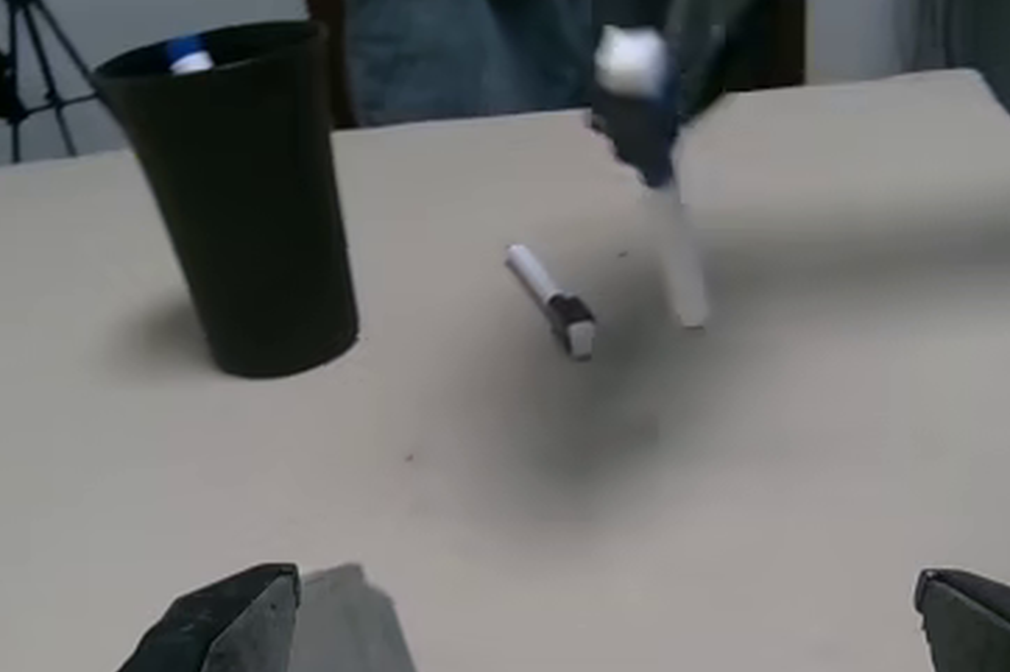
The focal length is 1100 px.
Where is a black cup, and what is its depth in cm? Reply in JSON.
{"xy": [232, 138], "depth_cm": 35.7}
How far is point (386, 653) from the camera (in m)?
0.237
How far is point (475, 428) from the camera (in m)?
0.362
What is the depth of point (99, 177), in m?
0.706
